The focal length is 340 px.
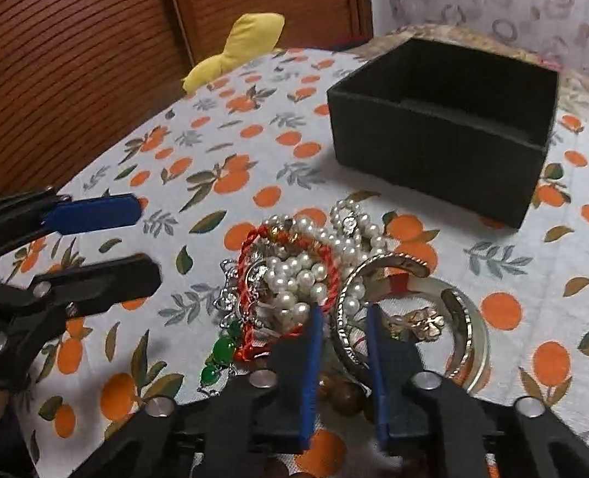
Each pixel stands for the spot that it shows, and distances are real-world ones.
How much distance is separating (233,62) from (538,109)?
0.516m

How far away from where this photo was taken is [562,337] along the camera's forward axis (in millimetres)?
117

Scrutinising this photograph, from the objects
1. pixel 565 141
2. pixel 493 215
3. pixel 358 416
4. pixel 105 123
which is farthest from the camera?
pixel 105 123

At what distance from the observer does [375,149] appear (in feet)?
0.638

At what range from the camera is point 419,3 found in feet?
5.418

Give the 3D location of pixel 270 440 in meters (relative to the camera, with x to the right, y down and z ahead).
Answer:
(-0.007, 0.045, 0.066)

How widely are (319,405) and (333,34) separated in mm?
1265

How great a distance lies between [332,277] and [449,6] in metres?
2.181

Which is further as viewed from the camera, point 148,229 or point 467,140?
point 148,229

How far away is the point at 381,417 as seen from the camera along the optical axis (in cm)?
6.7

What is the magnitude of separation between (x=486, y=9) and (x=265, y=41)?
1.701 meters

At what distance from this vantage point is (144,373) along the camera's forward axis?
157 millimetres

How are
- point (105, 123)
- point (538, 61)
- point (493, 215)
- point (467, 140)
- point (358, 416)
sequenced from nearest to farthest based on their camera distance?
point (358, 416)
point (467, 140)
point (493, 215)
point (105, 123)
point (538, 61)

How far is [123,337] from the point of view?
0.570 feet

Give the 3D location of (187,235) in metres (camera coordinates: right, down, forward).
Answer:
(-0.071, -0.002, 0.216)

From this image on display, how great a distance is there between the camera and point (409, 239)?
17.6cm

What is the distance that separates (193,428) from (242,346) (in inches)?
3.14

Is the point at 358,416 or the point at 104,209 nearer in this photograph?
the point at 358,416

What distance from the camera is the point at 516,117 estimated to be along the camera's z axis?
0.214 m

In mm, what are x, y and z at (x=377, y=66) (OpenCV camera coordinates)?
(56, -124, 214)

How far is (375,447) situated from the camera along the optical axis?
11.4 centimetres

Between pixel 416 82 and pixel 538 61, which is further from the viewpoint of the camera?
pixel 538 61

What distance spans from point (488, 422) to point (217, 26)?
3.169 feet
